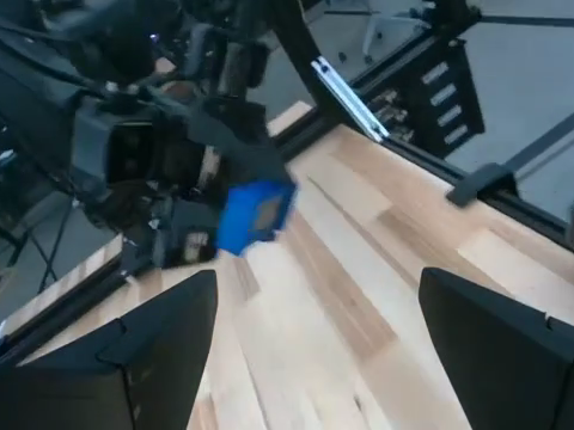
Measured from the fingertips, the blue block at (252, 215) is 0.100 meters away.
